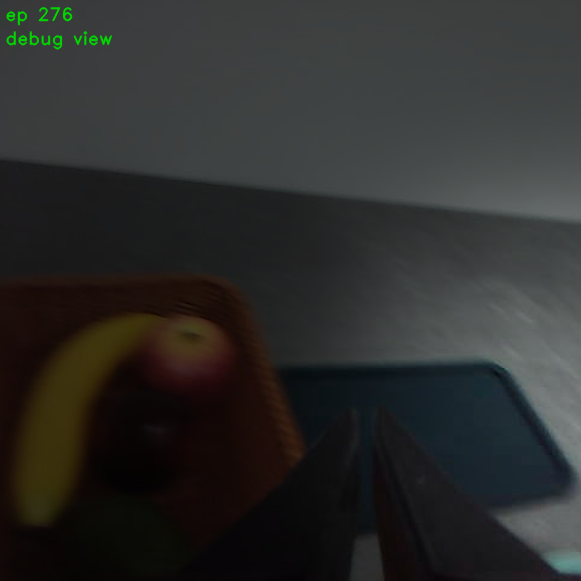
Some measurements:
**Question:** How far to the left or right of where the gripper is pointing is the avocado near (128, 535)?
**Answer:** 0.126 m to the left

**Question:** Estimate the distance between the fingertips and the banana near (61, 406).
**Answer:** 0.302 m

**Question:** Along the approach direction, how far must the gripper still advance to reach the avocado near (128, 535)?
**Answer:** 0.122 m

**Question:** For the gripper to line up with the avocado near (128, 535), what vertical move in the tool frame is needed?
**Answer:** 0.151 m down

